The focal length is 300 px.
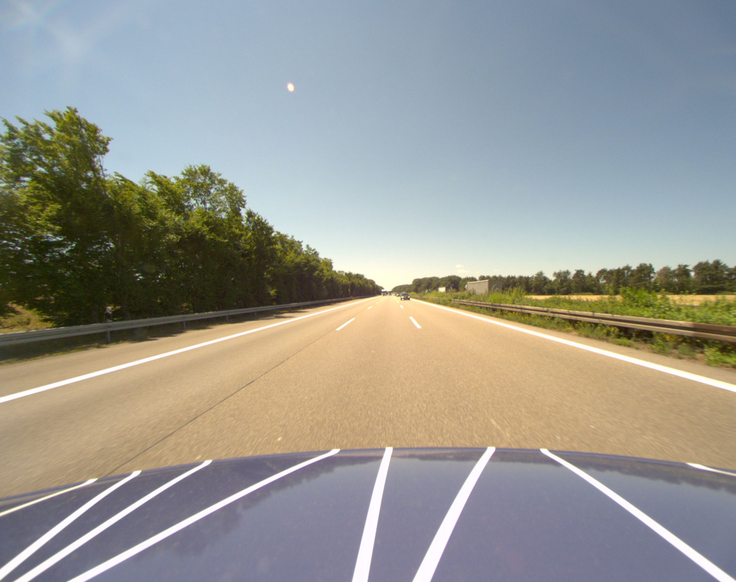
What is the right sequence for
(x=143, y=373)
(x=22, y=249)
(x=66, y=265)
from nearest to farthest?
(x=143, y=373)
(x=22, y=249)
(x=66, y=265)

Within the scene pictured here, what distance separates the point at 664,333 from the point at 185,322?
18.2 meters

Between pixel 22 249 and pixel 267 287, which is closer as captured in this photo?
pixel 22 249

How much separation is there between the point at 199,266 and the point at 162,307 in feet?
11.7

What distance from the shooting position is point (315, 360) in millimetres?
7806

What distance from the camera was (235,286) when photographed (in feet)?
82.8

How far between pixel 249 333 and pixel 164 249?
9.23 metres

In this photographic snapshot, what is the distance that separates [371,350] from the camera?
8.81m

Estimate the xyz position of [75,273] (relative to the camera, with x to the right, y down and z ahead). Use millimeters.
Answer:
(-13870, -811, 15526)

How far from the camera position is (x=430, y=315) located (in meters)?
20.1

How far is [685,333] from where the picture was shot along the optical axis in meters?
5.99

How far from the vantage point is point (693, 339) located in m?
5.83

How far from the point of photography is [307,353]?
8.80m

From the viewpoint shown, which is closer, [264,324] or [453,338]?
[453,338]

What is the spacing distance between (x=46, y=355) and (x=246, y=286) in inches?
654

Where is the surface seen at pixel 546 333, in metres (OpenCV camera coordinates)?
(6.38, 1.52, 10.23)

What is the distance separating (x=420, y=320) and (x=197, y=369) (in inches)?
455

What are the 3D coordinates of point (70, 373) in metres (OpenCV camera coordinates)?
(-6.84, 1.93, 7.49)

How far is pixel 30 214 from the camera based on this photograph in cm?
1280

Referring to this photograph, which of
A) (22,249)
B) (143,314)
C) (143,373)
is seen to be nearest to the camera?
(143,373)

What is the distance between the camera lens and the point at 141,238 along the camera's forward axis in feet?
53.6

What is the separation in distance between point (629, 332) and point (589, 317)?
1.56m

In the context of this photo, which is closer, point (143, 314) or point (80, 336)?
point (80, 336)
